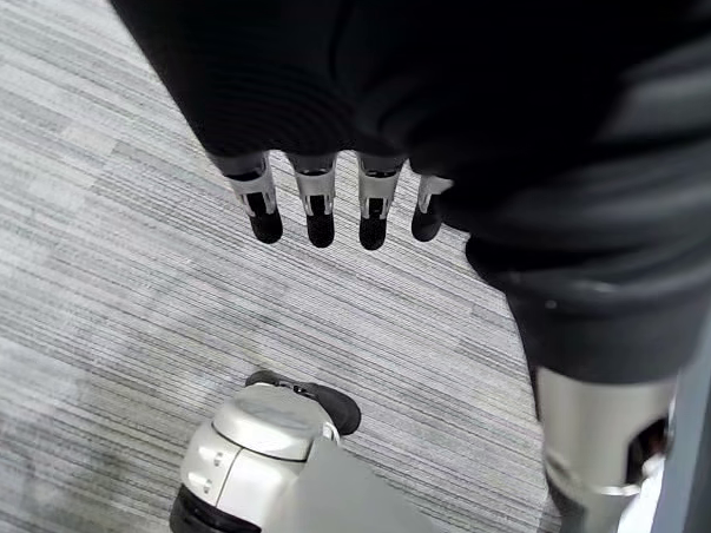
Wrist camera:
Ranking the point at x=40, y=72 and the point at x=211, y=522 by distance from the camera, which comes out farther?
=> the point at x=40, y=72
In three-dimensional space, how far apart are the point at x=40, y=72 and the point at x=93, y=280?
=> ~356 mm
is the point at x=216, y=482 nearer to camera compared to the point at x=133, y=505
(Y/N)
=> Y
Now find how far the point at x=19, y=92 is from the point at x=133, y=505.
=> ~655 mm
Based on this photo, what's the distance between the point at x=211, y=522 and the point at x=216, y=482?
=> ~27 mm
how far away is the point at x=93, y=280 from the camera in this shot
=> ~561 mm
